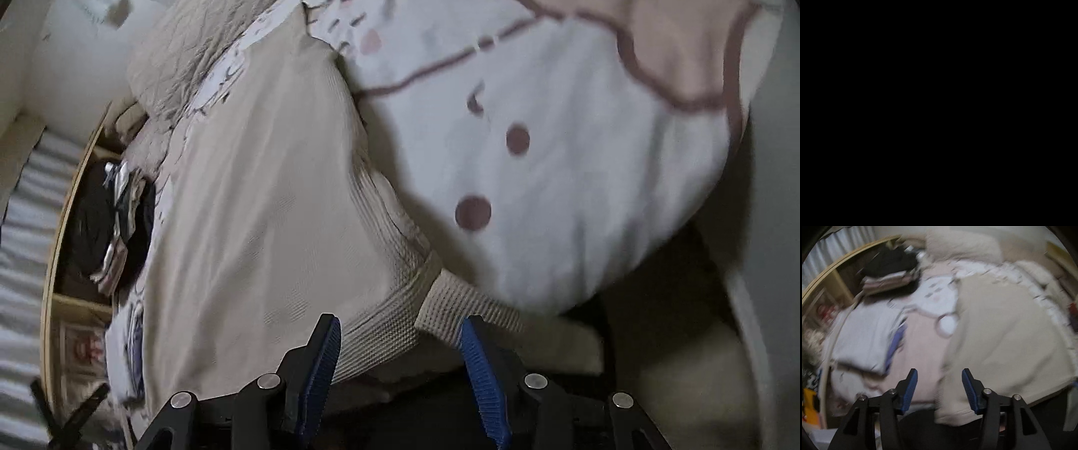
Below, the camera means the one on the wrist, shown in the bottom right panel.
Query: From this vantage point, how far off is the beige waffle-knit garment at column 1000, row 338 (centimetres)?
Result: 26.9cm
Query: how far away is the point at column 1010, row 398 from the camera in this shot
(in centimetres)
Result: 6.5cm
Query: What distance is there between the beige waffle-knit garment at column 1000, row 338 and the folded white garment at column 867, row 332 (centimetres)?
Result: 37.5cm
Query: How far does the point at column 1002, row 346 lie from the point of view of this shot (centimetres)?
Result: 25.4cm
Query: What's the 3D distance the point at column 935, row 379 to the point at column 986, row 278 (centimetres)?
Result: 55.6cm
